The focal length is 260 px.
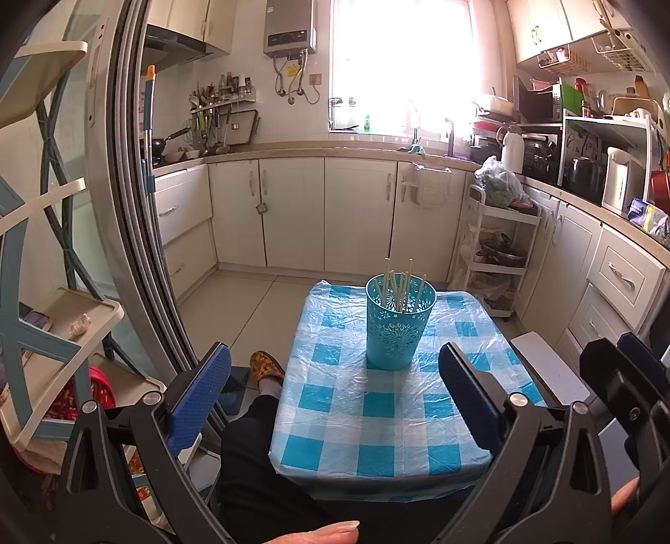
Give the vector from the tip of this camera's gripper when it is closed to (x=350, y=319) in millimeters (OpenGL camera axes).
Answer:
(43, -80, -486)

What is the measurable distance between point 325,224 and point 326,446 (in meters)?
1.19

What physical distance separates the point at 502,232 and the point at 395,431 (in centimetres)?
124.0

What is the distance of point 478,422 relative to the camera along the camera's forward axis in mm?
68

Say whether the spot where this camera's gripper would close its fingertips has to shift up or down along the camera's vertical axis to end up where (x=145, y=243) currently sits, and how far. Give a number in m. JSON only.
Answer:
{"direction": "up", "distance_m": 0.081}

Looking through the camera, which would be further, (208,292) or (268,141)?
(268,141)

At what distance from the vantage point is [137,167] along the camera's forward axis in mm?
283

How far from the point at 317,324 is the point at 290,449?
31.3cm

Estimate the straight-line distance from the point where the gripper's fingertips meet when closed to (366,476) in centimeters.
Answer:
30.5

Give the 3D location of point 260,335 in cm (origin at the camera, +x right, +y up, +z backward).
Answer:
(-34.2, -30.1, -116.2)

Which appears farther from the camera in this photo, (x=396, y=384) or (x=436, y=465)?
(x=396, y=384)

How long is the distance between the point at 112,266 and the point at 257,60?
74.26 inches

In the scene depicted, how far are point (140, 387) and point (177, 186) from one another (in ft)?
3.58

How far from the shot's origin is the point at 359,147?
1.61 metres

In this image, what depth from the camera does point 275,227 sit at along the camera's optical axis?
145.0 cm

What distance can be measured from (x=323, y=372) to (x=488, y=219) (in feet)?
3.87

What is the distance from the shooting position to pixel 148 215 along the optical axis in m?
0.33

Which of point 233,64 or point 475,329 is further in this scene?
point 233,64

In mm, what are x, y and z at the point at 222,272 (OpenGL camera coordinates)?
(-756, -2, -1646)

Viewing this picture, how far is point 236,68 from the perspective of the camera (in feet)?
4.58

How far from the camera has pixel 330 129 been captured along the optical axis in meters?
1.62

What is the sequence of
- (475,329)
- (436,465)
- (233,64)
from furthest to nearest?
(233,64), (475,329), (436,465)

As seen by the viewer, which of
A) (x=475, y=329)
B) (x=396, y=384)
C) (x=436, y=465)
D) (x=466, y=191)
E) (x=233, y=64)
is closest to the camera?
(x=436, y=465)

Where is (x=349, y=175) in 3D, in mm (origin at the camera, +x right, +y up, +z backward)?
(84, 490, -1252)

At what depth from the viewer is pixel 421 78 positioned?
135.3 cm

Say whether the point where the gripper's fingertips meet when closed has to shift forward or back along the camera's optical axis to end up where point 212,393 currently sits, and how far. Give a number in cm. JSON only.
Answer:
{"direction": "back", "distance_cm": 4.2}

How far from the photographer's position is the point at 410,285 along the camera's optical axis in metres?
0.50
